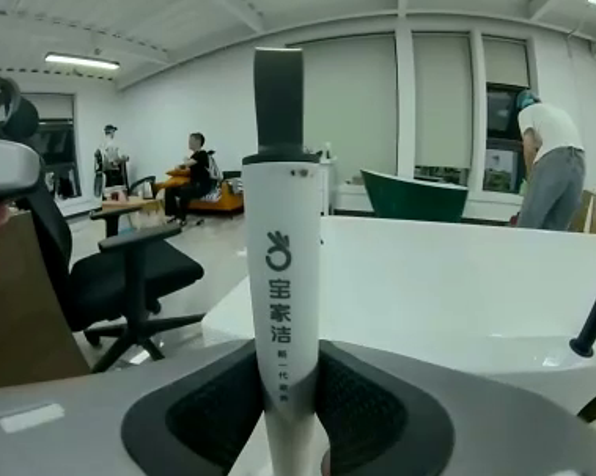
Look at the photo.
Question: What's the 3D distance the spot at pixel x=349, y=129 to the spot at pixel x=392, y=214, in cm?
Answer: It's about 128.9 centimetres.

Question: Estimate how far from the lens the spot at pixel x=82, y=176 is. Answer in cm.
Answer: The depth is 350.2 centimetres.

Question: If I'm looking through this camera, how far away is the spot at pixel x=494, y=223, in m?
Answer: 2.482 metres from the camera.

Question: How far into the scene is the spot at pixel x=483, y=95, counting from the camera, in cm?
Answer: I'd say 207.8 centimetres.

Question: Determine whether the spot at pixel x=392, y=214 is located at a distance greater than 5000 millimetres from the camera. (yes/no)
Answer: no

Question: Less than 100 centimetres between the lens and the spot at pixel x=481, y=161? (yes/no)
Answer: no

